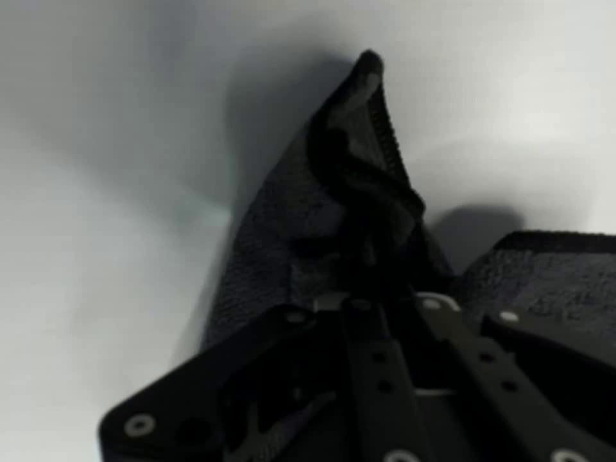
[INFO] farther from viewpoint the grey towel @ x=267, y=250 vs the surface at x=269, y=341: the grey towel @ x=267, y=250
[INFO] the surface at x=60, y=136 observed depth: 0.163 m
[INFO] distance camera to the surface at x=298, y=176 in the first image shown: 0.157 m
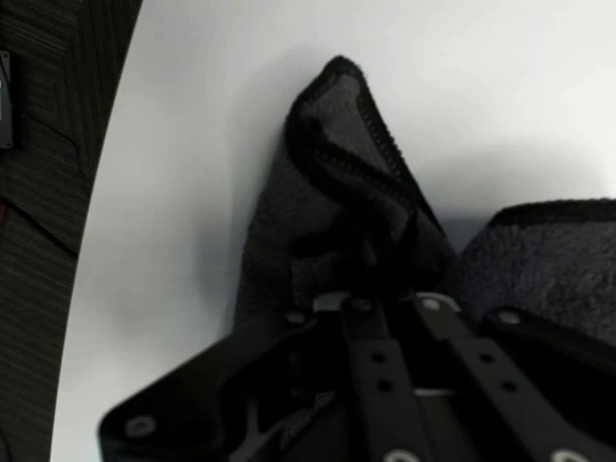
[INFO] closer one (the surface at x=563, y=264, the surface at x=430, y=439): the surface at x=430, y=439
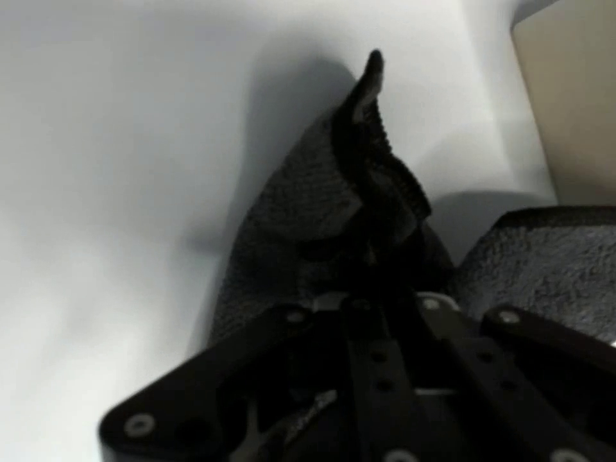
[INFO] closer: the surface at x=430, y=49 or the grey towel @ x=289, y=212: the grey towel @ x=289, y=212
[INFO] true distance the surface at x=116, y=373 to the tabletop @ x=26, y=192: 0.068 m
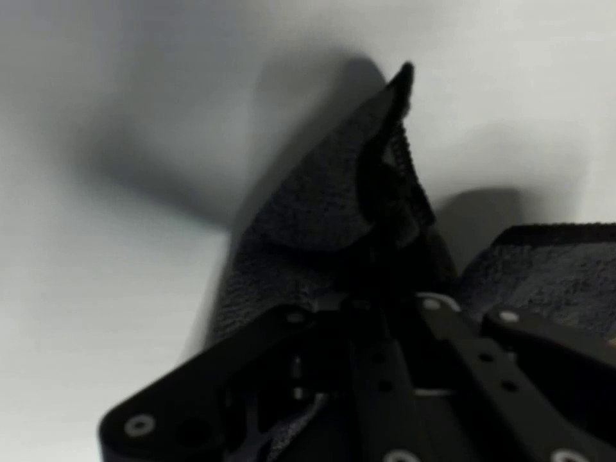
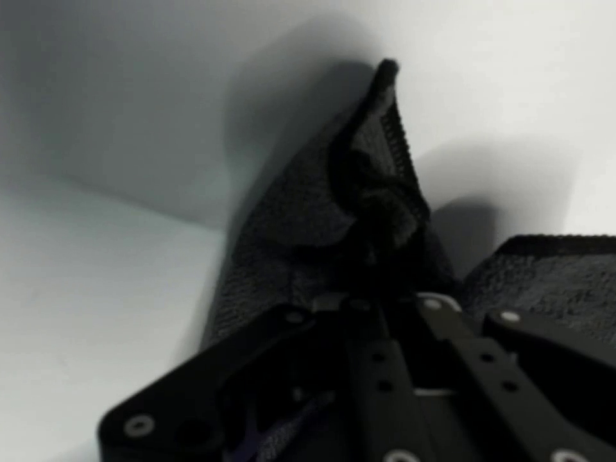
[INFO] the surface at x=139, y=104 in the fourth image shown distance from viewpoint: 0.136 m
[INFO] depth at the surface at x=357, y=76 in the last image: 0.150 m
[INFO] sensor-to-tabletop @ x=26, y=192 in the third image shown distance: 0.149 m
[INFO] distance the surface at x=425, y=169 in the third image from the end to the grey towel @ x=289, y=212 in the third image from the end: 0.061 m
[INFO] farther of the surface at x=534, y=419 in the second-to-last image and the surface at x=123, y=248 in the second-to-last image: the surface at x=123, y=248 in the second-to-last image
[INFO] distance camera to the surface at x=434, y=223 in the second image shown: 0.162 m
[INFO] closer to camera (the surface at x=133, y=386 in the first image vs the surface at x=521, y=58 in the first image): the surface at x=521, y=58 in the first image
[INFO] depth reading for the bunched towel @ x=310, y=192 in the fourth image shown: 0.156 m
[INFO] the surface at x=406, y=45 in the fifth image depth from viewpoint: 0.150 m
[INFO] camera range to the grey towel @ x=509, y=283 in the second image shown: 0.148 m
